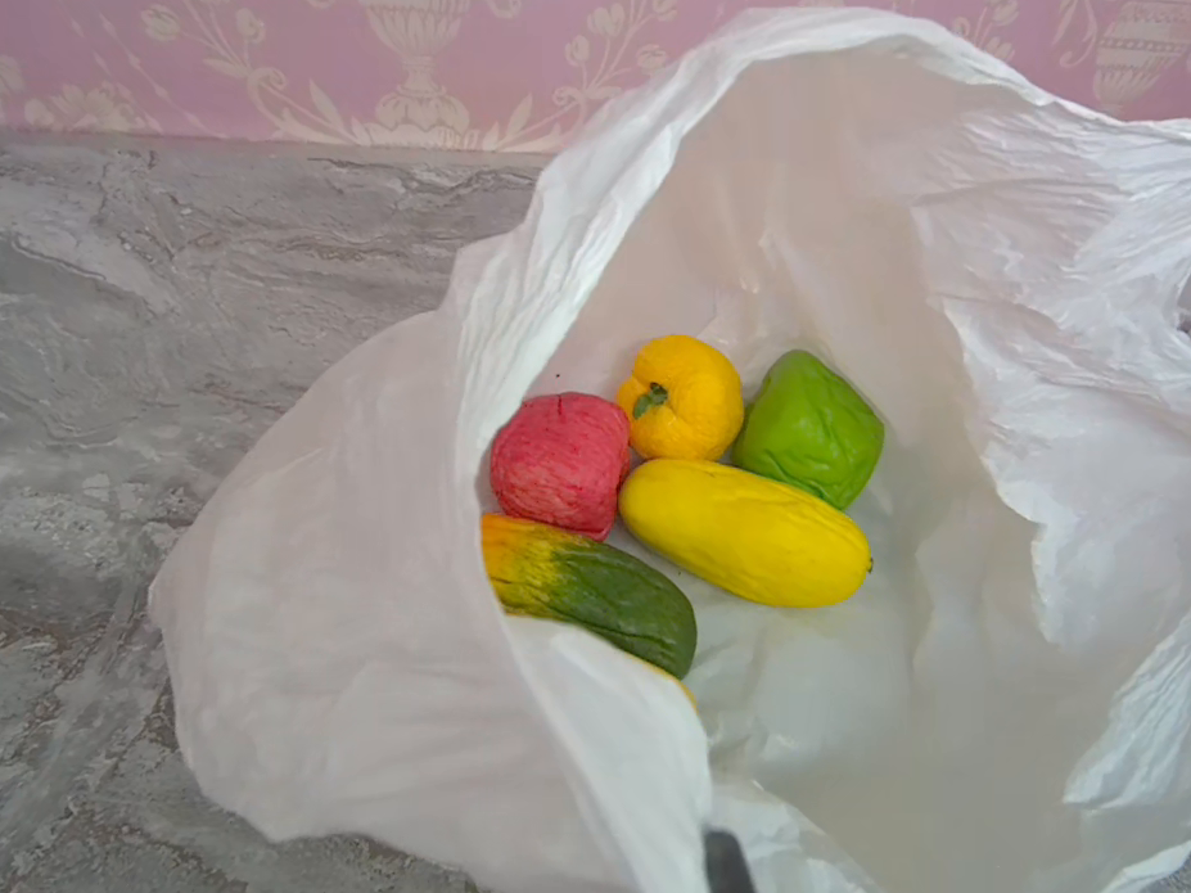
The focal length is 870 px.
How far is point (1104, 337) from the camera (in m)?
0.26
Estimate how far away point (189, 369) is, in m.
0.47
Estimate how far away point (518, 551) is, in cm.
37.9
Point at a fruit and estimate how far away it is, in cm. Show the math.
Pixel: (762, 539)
Edge pixels: (622, 489), (864, 577)
Apparent size = sqrt((864 - 622)^2 + (577 - 489)^2) = 258 px
True size: about 12.1 cm
Depth = focal length * true size / apparent size = 870 * 12.1 / 258 = 40.8 cm
